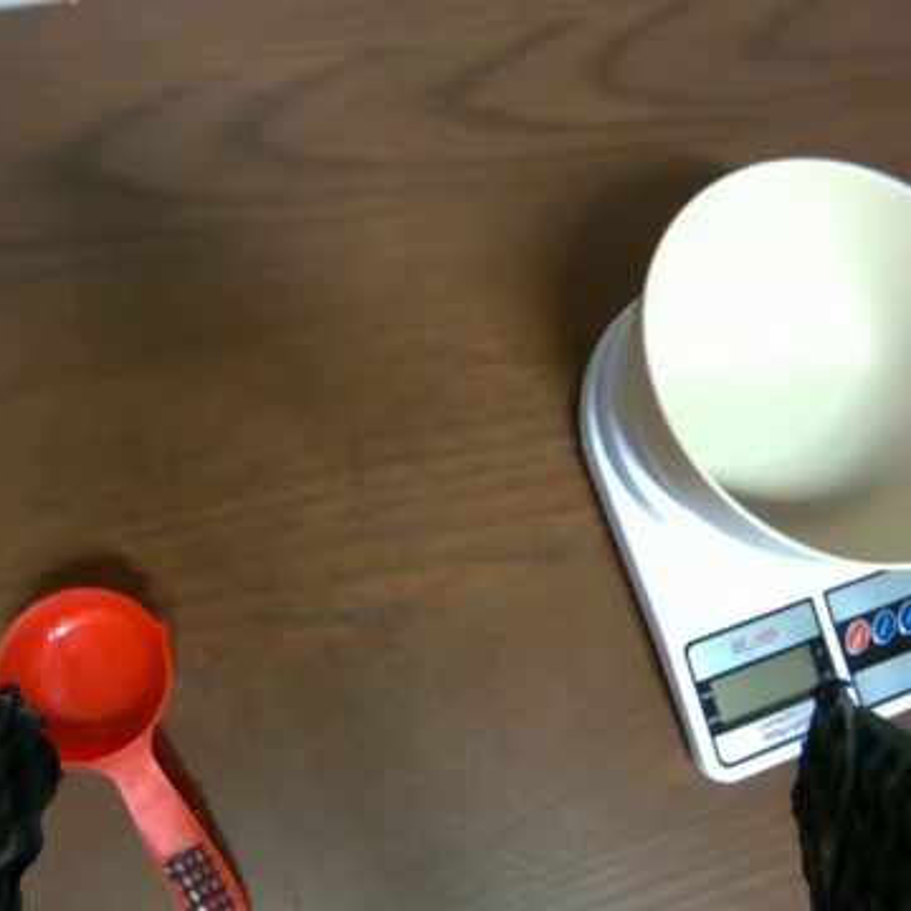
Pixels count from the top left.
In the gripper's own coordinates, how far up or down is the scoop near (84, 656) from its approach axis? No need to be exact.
Down 14 cm.
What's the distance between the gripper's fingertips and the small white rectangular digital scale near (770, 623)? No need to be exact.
Approx. 31 cm.
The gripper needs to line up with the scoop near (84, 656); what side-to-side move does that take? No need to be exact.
Left 14 cm.
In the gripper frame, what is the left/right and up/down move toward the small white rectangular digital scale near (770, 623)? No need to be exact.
Right 15 cm / down 15 cm.
